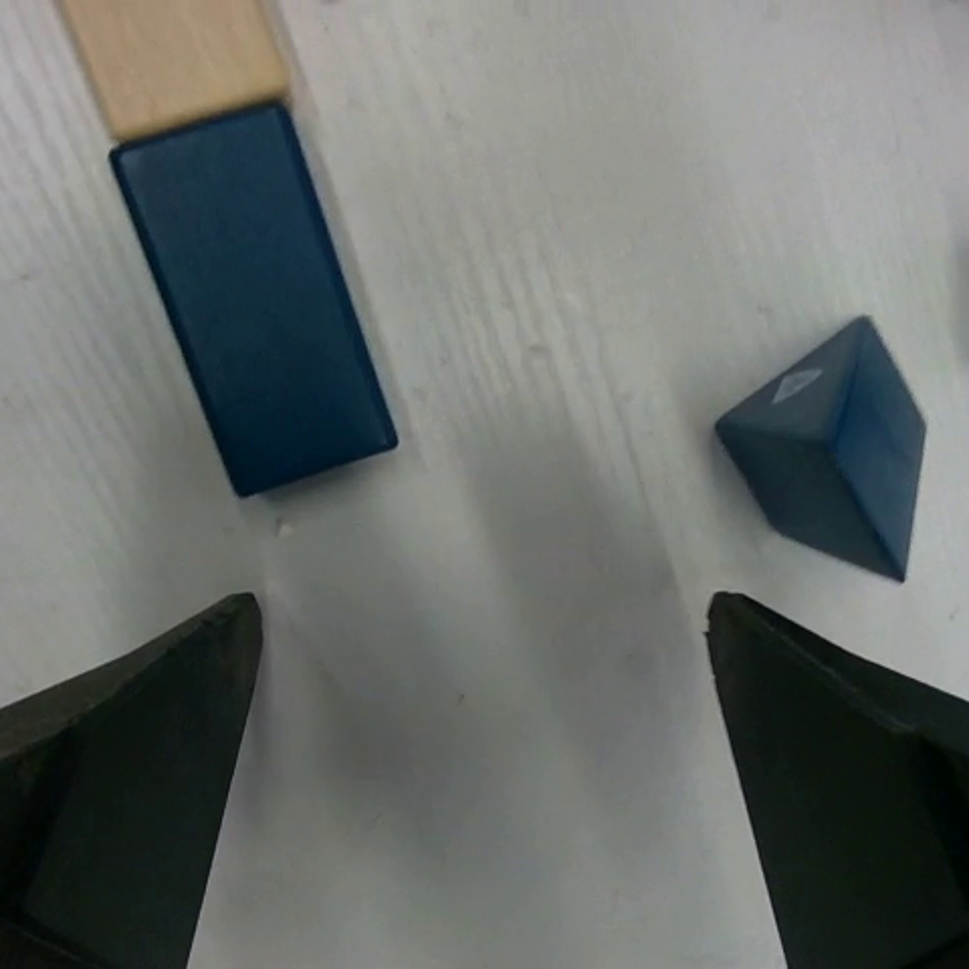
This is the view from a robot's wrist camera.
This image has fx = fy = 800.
Within the frame, could more equal-width items be lined up side by side to the right of the dark blue block located at (223, 200) than to its left?
=> yes
After a pan to centre the dark blue block located at (223, 200) that stops halfway, on which side of centre does the dark blue block located at (223, 200) remain, right or left?
=> left
